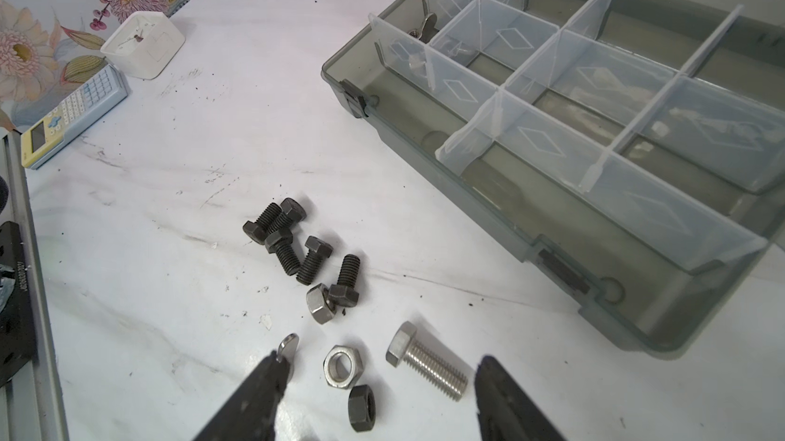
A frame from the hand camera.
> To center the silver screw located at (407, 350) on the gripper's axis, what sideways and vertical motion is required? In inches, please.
right: 0.8, then down: 3.3
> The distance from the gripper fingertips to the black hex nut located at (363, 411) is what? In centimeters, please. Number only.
12.1
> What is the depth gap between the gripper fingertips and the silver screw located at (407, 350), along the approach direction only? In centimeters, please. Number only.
7.3
